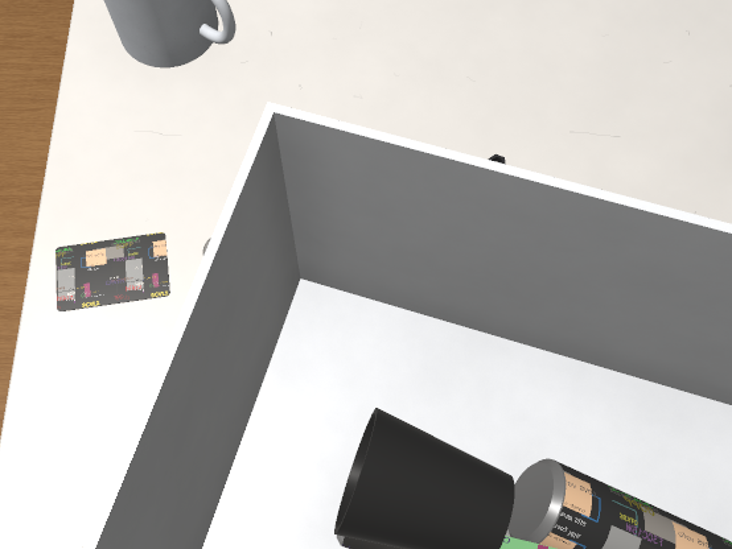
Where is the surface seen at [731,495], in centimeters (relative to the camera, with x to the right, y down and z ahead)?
(24.6, 14.9, 51.9)

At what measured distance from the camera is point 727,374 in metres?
0.495

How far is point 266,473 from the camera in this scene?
0.516 metres

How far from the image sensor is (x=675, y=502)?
1.693ft

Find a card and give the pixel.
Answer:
(111, 272)

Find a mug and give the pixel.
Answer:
(163,1)

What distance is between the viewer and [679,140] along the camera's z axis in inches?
24.70

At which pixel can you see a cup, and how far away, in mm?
[424,495], 369 mm

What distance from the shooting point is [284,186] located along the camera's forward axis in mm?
438

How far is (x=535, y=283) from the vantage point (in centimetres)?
45.8

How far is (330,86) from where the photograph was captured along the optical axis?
64.2cm

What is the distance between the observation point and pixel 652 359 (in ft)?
1.675

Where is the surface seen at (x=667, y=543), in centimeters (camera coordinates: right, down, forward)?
(16.8, 15.0, 42.5)

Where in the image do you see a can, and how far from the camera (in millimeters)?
(619, 528), 417 millimeters
